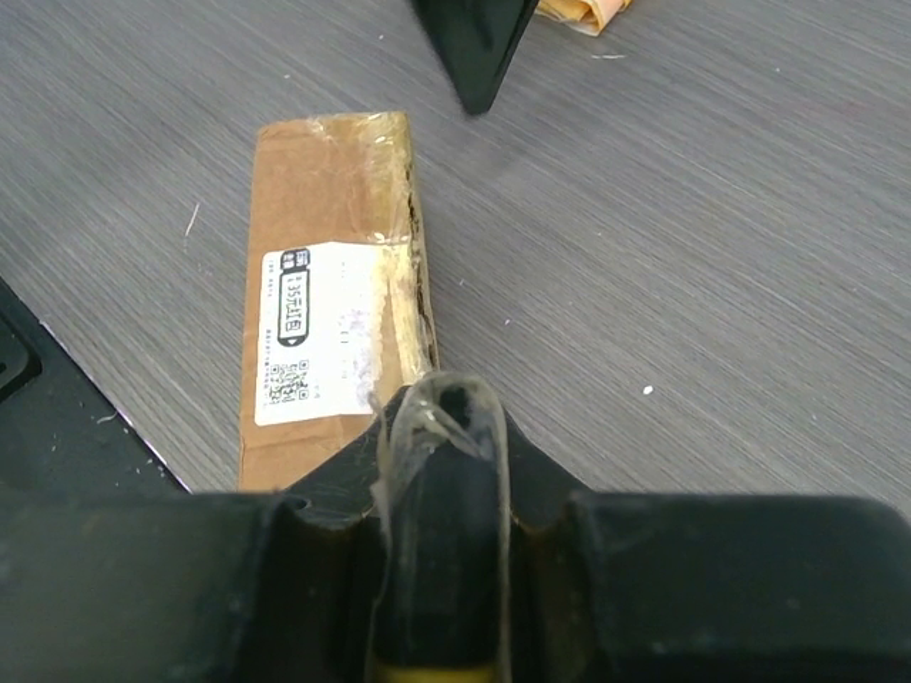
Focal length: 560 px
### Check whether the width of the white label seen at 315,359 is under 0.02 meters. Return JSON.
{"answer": false}

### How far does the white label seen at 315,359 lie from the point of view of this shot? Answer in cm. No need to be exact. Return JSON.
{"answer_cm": 21}

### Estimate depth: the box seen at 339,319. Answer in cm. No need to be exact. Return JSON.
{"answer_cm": 22}

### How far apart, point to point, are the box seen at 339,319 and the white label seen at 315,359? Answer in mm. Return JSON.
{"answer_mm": 18}

